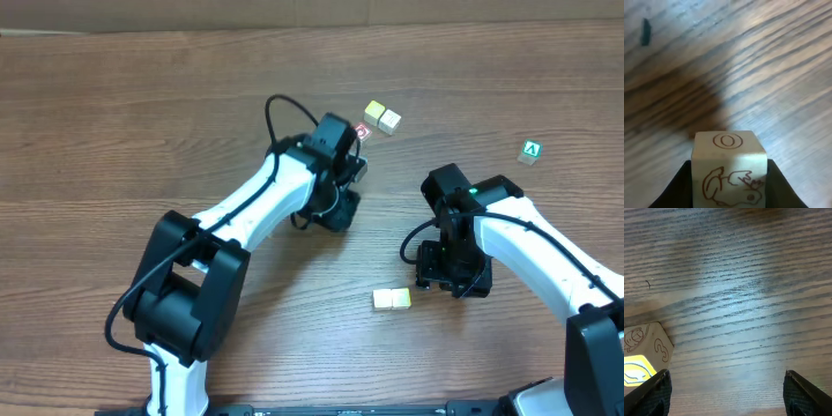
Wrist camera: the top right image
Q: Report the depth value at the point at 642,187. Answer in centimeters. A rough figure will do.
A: It's roughly 12 cm from the lens.
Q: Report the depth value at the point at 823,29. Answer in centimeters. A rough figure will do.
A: It's roughly 12 cm from the lens.
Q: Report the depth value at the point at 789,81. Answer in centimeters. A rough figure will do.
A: It's roughly 12 cm from the lens.
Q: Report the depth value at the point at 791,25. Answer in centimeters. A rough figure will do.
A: It's roughly 11 cm from the lens.
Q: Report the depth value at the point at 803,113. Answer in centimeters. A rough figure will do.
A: It's roughly 13 cm from the lens.
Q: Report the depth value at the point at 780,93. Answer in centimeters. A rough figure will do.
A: It's roughly 12 cm from the lens.
